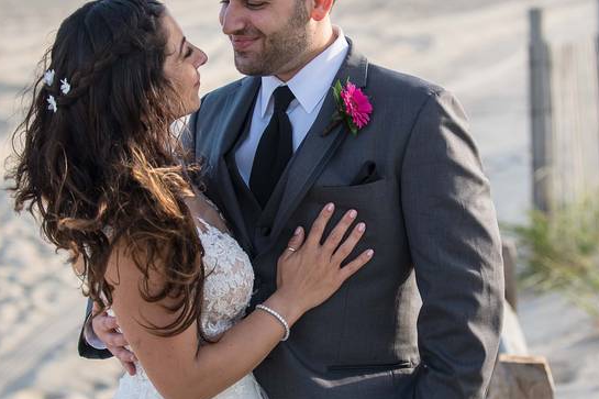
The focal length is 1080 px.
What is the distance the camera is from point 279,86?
101 inches

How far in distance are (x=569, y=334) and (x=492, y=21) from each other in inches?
541

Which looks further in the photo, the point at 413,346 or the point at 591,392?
the point at 591,392

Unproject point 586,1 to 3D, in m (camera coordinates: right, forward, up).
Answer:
(5.51, 20.34, 3.81)

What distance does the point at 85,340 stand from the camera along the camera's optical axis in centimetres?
284

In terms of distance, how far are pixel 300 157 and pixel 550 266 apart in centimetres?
391

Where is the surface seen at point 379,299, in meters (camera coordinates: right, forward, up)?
(0.19, 2.49, -0.23)

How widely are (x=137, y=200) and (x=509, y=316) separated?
2.20 metres

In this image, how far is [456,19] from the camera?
62.0 feet

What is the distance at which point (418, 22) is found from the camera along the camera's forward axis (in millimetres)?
18568

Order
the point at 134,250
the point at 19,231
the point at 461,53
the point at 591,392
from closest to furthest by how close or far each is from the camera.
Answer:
the point at 134,250 → the point at 591,392 → the point at 19,231 → the point at 461,53

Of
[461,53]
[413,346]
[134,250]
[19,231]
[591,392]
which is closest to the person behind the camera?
[134,250]

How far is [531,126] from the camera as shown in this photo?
22.2ft

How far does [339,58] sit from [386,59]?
1262cm

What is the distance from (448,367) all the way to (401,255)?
0.29 metres

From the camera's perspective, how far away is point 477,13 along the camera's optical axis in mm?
19530

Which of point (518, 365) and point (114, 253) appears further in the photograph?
point (518, 365)

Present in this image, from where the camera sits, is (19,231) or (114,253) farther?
(19,231)

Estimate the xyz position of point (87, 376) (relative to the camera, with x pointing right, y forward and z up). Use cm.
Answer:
(-122, 630, -102)

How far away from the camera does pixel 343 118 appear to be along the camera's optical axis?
244 cm

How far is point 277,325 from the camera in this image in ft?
7.78

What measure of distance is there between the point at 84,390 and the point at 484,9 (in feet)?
50.6

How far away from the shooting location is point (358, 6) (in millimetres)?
20245
